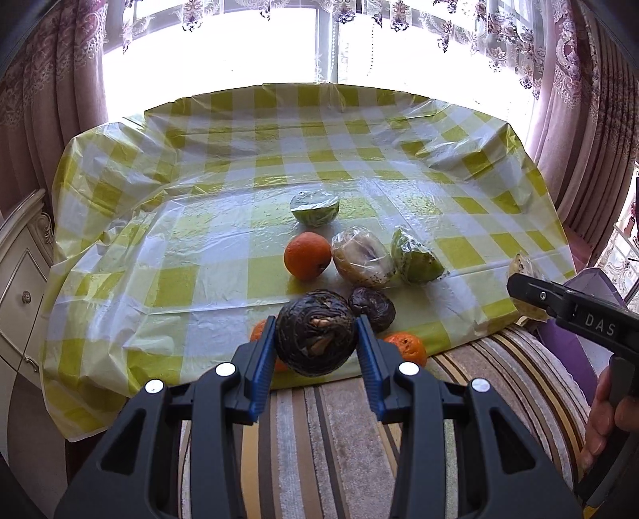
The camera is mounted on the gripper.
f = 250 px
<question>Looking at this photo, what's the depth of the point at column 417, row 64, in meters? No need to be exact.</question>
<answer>It's roughly 0.54 meters from the lens.</answer>
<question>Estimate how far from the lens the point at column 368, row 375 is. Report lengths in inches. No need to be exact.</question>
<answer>About 3 inches from the camera.</answer>
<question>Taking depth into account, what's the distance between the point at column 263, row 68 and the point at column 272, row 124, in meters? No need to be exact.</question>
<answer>Estimated: 0.19 meters.</answer>
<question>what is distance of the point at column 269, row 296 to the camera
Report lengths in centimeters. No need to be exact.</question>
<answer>22 centimeters from the camera.</answer>
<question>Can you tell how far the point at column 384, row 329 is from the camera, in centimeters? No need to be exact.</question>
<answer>That's 19 centimeters.</answer>
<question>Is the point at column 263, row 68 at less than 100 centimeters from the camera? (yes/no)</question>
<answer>yes</answer>
